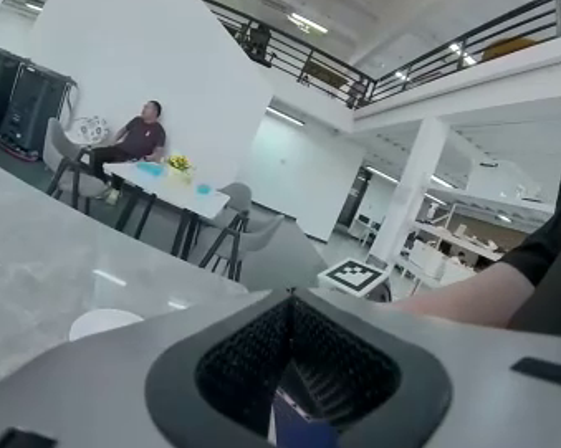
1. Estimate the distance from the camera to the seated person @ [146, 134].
2.62 metres
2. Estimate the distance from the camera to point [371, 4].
4.42 metres
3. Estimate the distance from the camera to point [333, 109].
4.39 metres
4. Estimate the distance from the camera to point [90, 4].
2.14 metres
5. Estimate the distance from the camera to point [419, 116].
2.60 metres
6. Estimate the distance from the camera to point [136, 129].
2.60 metres
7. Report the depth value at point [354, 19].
5.07 metres
